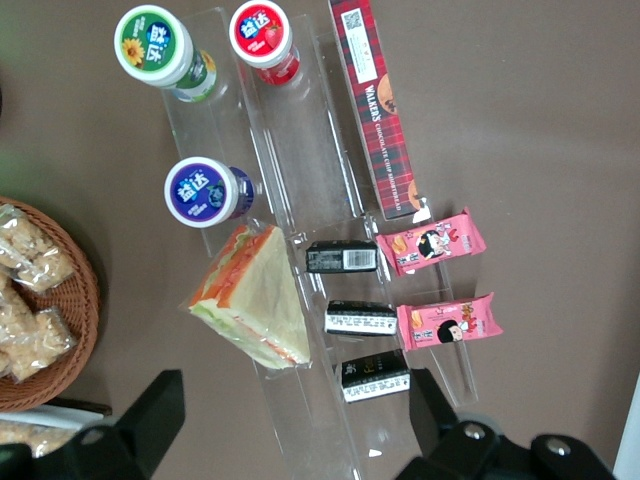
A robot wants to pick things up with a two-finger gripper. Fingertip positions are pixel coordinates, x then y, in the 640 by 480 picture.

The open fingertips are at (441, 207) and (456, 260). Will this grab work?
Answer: Yes

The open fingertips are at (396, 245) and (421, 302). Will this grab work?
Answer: No

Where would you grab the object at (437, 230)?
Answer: [[420, 214], [436, 264]]

